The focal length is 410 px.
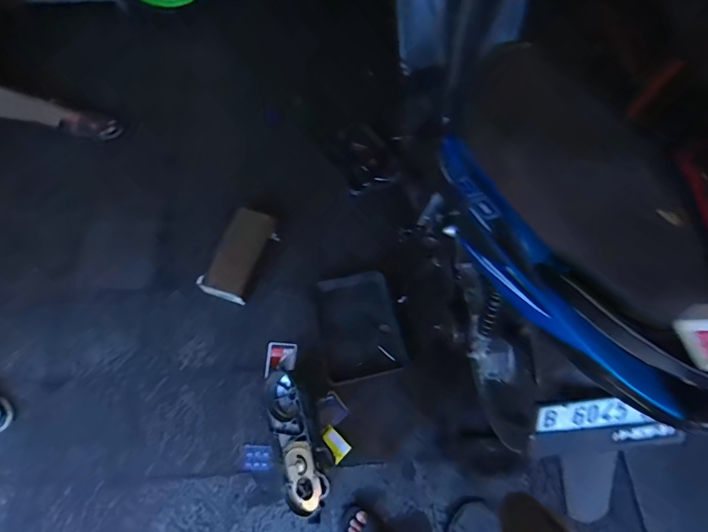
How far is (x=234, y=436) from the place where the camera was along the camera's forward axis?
1228 mm

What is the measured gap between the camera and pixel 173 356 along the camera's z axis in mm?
1310

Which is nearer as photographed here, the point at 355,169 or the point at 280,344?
the point at 280,344

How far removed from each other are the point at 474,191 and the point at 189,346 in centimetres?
101.9

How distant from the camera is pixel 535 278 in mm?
669

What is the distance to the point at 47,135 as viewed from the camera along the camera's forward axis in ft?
4.962

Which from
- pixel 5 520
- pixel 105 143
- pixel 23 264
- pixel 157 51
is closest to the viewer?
pixel 5 520

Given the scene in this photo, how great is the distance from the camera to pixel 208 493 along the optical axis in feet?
3.773

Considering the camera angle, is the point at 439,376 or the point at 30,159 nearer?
the point at 439,376

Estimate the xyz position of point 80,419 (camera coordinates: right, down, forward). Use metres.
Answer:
(-0.833, 0.469, 1.225)

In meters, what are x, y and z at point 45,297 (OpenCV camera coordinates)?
(-1.080, 0.109, 1.406)

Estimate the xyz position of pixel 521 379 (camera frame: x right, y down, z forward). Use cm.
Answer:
(40.5, 27.3, 98.8)

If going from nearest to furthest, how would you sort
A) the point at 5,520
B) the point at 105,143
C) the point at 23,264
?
1. the point at 5,520
2. the point at 23,264
3. the point at 105,143

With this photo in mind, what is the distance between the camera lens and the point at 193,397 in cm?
125.8

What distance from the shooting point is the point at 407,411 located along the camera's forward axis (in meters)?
1.250

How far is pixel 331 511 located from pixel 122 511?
58.7 centimetres

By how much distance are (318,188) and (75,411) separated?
3.503ft

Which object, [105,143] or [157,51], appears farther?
[157,51]

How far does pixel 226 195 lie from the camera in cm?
170.5

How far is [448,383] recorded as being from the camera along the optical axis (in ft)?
4.220

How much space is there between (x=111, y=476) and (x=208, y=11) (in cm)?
205.5

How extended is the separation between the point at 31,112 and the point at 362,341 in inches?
58.39

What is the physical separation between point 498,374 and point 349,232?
74.5cm
